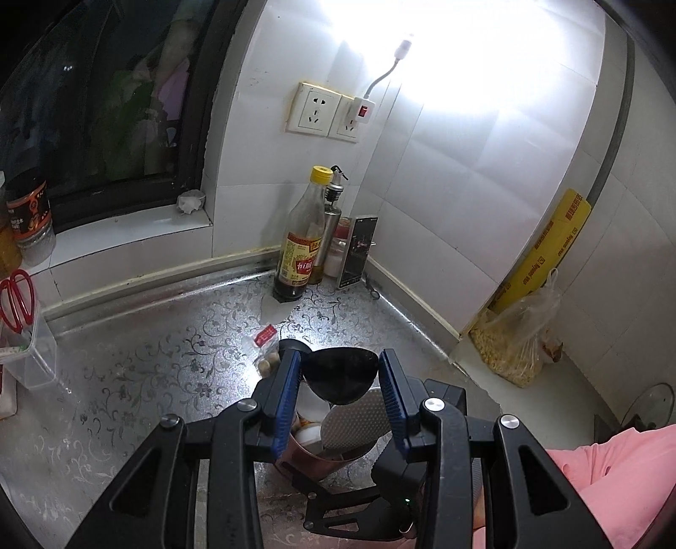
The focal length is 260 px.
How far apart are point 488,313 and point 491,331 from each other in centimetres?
5.2

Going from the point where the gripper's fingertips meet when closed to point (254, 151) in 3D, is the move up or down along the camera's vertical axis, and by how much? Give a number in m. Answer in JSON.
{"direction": "up", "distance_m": 0.246}

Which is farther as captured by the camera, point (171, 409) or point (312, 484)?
point (171, 409)

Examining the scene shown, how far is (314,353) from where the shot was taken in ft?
0.37

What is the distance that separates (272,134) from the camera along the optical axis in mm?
341

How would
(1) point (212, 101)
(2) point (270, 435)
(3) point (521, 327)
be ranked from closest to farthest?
1. (2) point (270, 435)
2. (1) point (212, 101)
3. (3) point (521, 327)

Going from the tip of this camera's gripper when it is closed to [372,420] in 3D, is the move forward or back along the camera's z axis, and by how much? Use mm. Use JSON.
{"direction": "forward", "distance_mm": 34}

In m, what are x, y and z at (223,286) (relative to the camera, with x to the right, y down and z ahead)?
(-0.212, -0.007, 0.452)

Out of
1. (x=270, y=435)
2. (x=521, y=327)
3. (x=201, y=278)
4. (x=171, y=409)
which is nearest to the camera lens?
(x=270, y=435)

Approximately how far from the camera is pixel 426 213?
0.47 meters

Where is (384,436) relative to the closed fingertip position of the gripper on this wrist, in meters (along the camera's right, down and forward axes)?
(0.070, 0.180, 0.200)

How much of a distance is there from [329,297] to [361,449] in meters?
0.36

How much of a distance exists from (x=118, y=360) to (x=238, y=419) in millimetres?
360

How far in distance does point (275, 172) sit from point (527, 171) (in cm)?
42.5

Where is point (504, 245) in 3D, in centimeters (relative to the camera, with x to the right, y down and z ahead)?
(28.9, -7.5, 37.4)

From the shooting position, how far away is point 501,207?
14.16 inches

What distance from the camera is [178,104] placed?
0.29 meters

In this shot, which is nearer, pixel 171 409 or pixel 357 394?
pixel 357 394

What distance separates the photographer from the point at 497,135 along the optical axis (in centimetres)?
32.1

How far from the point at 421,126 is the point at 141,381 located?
2.099ft

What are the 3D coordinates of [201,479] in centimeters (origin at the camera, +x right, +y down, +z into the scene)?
(-15.7, 22.0, 20.9)

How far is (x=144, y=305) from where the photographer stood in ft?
1.15

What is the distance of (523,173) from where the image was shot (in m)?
0.31

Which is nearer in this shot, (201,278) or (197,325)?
(197,325)

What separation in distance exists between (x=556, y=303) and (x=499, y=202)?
0.30 metres

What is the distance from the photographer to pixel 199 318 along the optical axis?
382mm

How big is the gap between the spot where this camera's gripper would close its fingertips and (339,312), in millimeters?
373
